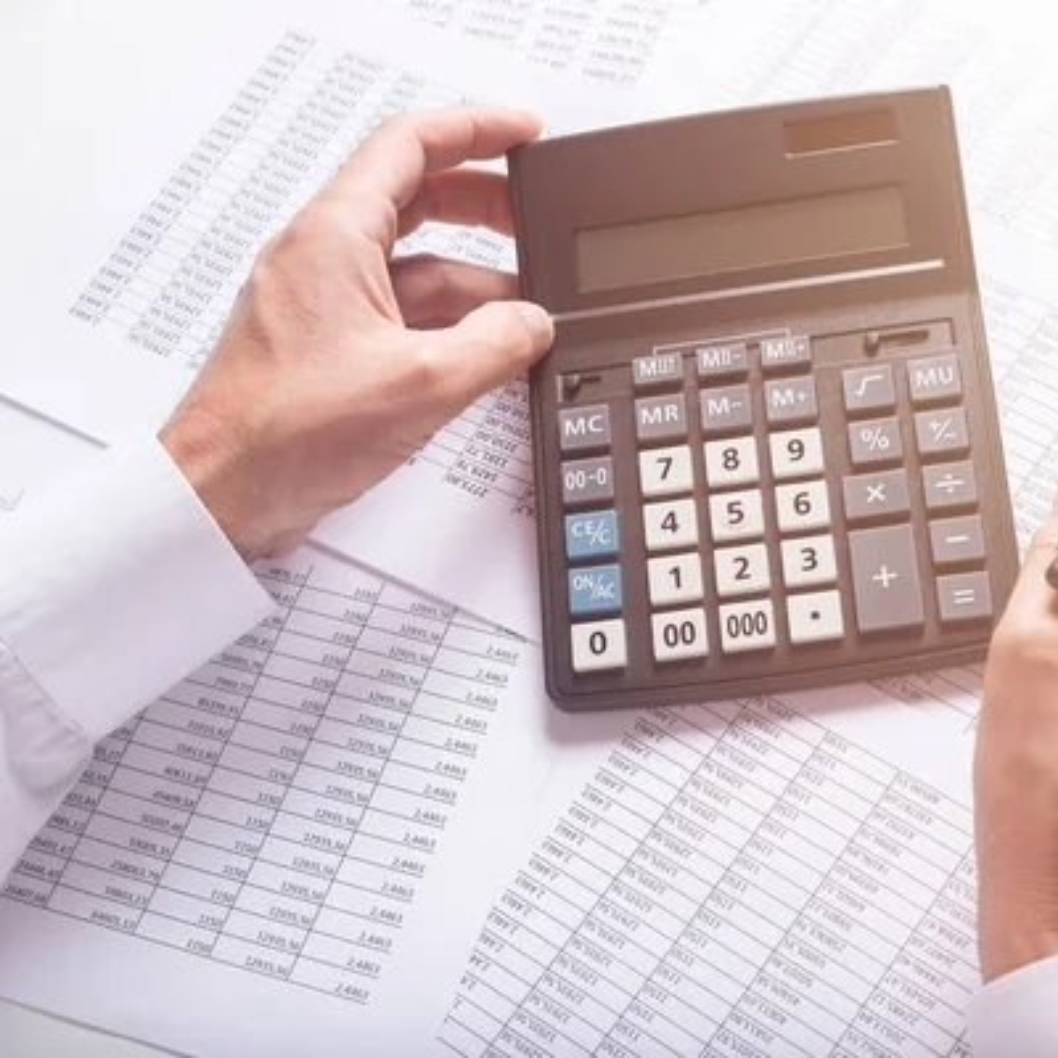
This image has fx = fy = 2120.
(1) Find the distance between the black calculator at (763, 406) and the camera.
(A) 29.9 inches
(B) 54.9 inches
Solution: A
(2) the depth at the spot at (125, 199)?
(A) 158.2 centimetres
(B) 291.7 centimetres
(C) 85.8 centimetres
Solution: C
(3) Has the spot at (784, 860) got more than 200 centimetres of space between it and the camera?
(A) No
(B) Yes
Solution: A
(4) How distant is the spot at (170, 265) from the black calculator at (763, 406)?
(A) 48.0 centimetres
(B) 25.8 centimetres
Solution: B
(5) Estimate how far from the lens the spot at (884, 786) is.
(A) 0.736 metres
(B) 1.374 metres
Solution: A
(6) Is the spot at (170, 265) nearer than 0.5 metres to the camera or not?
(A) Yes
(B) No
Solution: B
